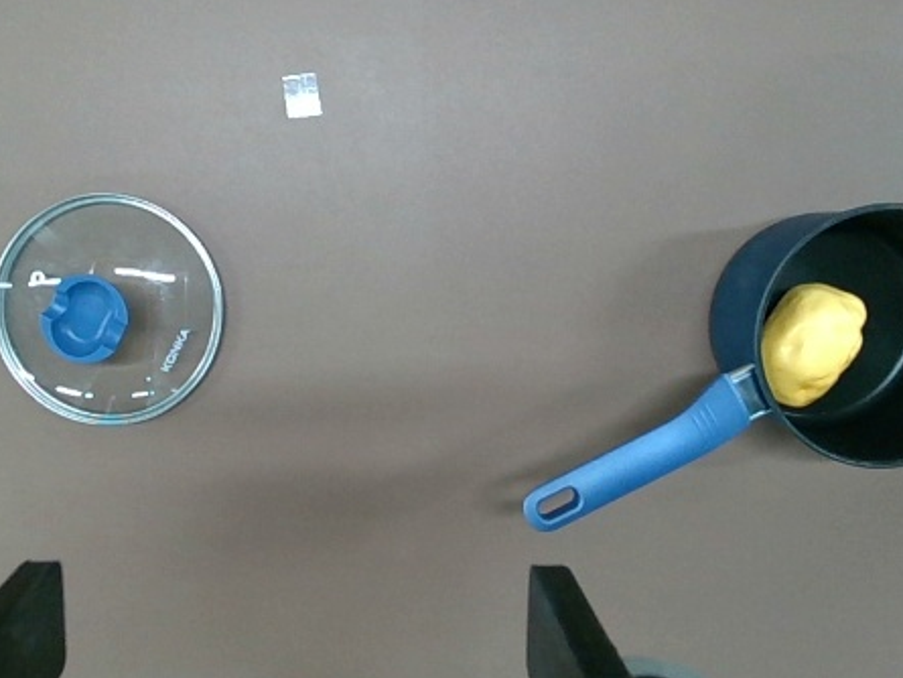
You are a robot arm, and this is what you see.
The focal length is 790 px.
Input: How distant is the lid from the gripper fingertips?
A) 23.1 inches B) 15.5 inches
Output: B
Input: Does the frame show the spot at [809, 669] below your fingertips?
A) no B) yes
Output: B
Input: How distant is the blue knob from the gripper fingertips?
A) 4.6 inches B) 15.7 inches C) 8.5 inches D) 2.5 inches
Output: B
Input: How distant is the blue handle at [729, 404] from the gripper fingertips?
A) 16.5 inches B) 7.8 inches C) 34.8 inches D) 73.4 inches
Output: A
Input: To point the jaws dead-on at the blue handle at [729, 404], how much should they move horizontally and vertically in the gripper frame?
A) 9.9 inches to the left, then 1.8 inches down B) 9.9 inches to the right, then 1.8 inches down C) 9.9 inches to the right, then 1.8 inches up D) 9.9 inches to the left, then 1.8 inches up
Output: B
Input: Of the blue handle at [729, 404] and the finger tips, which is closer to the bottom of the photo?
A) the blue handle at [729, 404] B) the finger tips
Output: B
